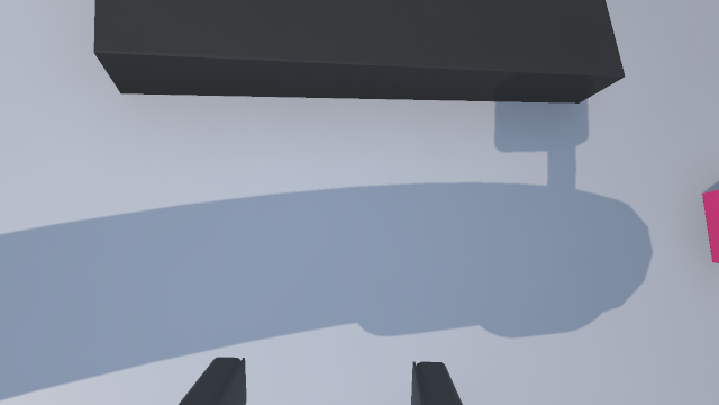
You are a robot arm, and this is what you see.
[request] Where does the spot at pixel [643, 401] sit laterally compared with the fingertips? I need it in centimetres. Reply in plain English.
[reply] The left/right gap between the gripper fingers and the spot at pixel [643, 401] measures 16.3 cm right.
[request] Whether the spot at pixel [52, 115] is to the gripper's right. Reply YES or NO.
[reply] NO.
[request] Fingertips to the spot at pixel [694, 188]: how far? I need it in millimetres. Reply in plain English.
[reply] The distance from the fingertips to the spot at pixel [694, 188] is 281 mm.
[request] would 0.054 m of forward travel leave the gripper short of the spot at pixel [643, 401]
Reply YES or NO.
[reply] YES.
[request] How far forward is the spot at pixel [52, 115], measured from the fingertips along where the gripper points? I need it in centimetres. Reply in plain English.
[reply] Measured along the approach axis, the fingertips are short of the spot at pixel [52, 115] by 6.8 cm.
